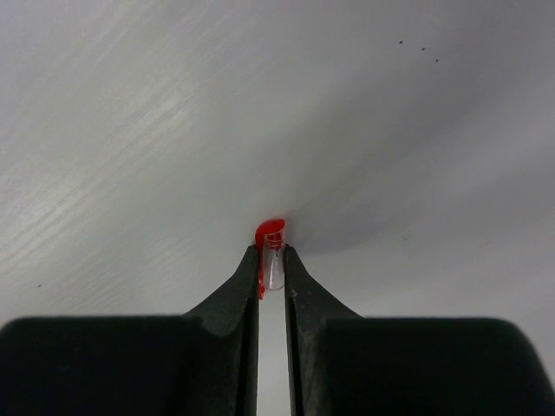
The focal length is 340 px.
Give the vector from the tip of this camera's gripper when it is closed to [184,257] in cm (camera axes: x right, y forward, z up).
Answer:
(-3.9, 0.3, -0.1)

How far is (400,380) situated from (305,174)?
103mm

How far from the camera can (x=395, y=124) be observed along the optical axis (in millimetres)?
119

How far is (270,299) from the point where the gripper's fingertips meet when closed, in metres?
0.04

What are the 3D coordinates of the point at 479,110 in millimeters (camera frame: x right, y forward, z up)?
(72, 118, 35)

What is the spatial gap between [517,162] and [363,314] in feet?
0.34

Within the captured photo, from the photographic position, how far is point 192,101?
0.11m

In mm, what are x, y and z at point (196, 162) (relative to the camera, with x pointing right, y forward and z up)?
(-29, 123, 17)

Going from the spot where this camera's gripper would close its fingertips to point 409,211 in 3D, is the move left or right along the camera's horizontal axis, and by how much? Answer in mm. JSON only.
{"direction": "right", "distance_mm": 59}

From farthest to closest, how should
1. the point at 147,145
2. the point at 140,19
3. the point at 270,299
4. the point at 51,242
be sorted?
the point at 270,299
the point at 51,242
the point at 147,145
the point at 140,19

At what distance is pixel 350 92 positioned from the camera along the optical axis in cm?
11.1

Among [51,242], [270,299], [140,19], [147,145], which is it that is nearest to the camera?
[140,19]

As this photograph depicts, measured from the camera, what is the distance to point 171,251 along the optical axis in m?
0.15

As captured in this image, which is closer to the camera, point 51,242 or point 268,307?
point 51,242

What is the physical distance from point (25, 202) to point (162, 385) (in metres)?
0.13

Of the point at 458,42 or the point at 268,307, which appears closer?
the point at 458,42

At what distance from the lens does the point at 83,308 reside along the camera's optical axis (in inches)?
6.70

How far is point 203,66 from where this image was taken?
0.10 m

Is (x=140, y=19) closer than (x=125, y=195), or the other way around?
(x=140, y=19)

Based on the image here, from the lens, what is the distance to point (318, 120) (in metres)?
0.12

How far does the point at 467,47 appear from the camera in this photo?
0.343 feet

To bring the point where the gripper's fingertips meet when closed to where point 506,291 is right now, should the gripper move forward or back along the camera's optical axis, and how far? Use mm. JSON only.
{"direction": "forward", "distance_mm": 35}

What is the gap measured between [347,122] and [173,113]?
59mm

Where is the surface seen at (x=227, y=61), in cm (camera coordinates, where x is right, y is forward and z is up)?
(-1.5, 10.3, 4.5)

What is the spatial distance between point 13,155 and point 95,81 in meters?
0.04

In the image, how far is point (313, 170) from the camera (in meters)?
0.13

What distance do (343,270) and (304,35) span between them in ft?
0.35
